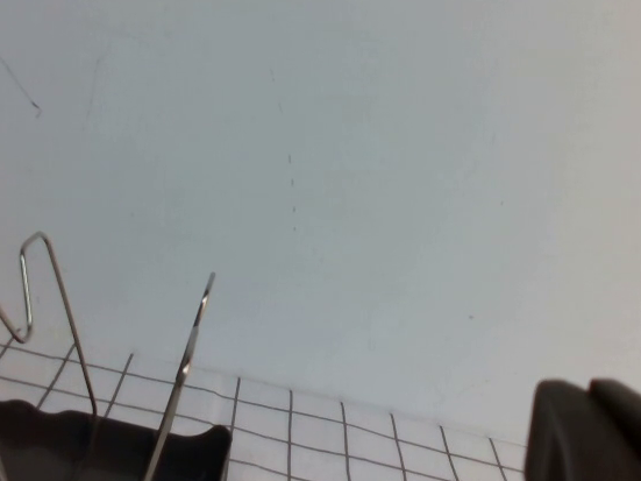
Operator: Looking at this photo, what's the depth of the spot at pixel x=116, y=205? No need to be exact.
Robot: ~602 mm
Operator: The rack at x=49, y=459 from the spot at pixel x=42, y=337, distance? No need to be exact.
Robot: ~159 mm
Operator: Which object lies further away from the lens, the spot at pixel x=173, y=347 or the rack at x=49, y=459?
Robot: the spot at pixel x=173, y=347
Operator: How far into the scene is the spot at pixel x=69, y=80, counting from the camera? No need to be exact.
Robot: ~562 mm
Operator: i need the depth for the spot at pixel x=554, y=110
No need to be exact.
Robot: ~581 mm
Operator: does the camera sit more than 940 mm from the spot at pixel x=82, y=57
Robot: no
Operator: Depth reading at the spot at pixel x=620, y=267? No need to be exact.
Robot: ~638 mm
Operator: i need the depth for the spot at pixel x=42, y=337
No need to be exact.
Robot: ~620 mm
